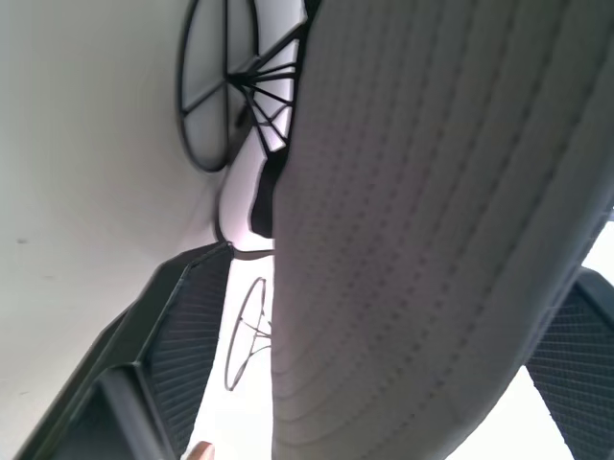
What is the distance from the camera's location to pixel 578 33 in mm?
63

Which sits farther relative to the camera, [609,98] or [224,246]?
[224,246]

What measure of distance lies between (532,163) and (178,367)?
70 millimetres

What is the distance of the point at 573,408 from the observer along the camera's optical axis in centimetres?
7.2

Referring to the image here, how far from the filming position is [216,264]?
0.086 meters

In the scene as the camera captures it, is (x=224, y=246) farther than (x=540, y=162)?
Yes

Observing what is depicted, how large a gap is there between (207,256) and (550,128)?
0.221 ft

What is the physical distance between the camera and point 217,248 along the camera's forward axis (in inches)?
3.47

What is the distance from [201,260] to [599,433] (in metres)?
0.084

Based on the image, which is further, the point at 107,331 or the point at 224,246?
the point at 224,246

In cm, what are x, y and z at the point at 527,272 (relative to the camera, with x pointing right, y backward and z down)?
(4.1, -6.8, 0.8)

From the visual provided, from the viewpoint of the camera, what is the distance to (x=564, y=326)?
0.238 feet

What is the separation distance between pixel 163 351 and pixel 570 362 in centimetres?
7.5

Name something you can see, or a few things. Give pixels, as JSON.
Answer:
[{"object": "black wire globe hat stand", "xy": [225, 91]}]

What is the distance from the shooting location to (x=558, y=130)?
0.195 feet

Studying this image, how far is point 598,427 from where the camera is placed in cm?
7.0

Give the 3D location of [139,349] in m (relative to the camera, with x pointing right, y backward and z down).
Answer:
(-0.024, -0.057, 0.018)

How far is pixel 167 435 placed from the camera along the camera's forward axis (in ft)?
0.207
